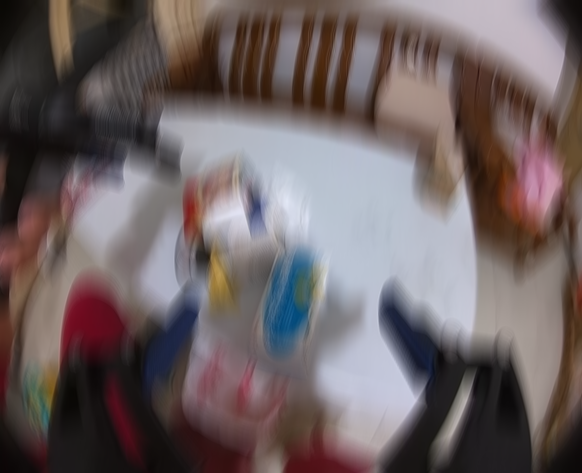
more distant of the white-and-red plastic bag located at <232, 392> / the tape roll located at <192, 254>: white-and-red plastic bag
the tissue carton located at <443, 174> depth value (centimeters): 27.2
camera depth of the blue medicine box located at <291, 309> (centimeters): 21.8
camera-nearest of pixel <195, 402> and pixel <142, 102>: pixel <195, 402>
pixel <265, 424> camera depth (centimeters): 37.8
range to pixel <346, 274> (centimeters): 26.3
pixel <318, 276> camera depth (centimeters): 24.1
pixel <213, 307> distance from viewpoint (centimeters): 24.1
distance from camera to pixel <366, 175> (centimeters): 36.6
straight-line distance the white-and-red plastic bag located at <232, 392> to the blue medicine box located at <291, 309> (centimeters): 53.8
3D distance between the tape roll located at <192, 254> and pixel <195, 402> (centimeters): 43.1
